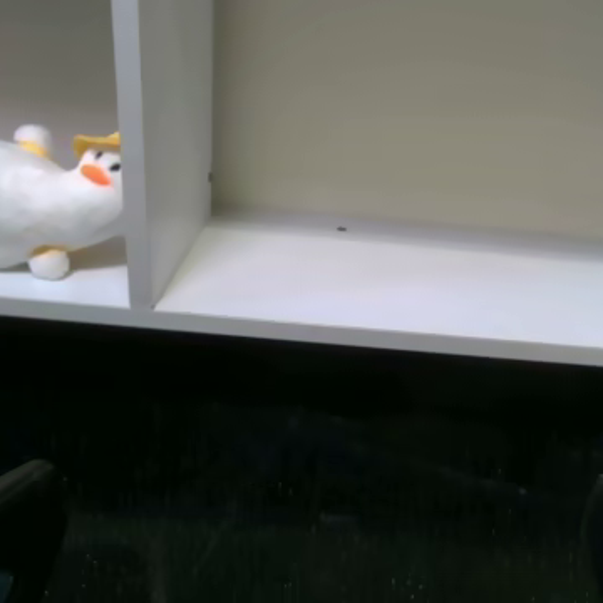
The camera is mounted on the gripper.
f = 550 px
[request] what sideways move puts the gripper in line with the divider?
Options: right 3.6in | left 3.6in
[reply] left 3.6in
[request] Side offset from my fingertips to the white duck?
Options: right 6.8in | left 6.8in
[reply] left 6.8in
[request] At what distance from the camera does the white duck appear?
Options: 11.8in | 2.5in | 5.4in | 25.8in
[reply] 11.8in
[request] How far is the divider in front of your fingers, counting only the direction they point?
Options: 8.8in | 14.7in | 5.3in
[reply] 8.8in
